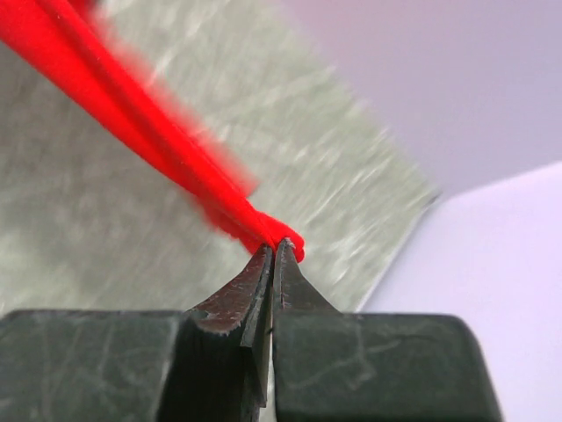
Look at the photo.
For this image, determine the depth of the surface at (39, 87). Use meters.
The surface at (39, 87) sits about 0.478 m away.
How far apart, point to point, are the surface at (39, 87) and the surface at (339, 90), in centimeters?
Roughly 51.6 cm in a straight line.
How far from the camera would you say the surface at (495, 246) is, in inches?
Depth: 19.7 in.
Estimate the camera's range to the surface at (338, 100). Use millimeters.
Around 706 mm.
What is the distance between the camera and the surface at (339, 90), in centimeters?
The surface at (339, 90) sits about 71.1 cm away.
